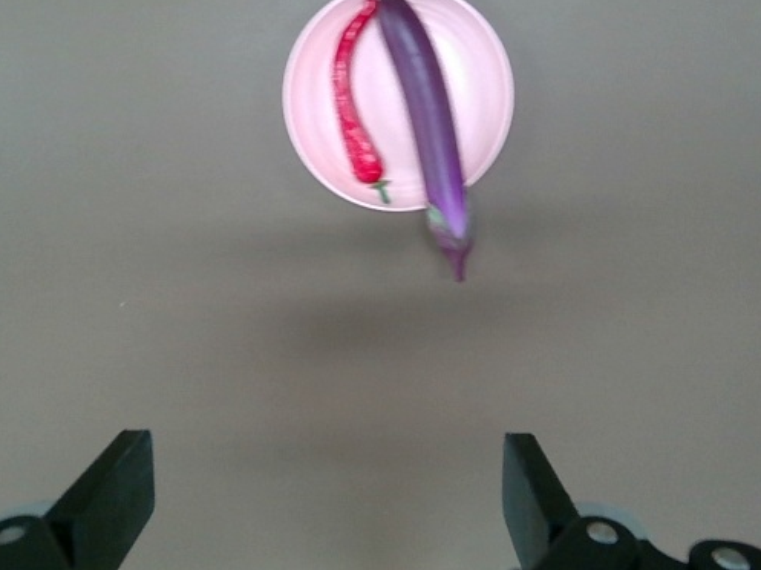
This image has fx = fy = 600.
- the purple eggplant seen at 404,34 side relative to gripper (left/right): right
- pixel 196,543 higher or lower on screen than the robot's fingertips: lower
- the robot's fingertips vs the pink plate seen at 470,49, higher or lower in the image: lower
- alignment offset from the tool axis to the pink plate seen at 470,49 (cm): right 10 and up 18
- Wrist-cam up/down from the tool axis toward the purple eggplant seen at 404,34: up
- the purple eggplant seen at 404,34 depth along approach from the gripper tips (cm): 34
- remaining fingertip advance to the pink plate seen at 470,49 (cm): 37
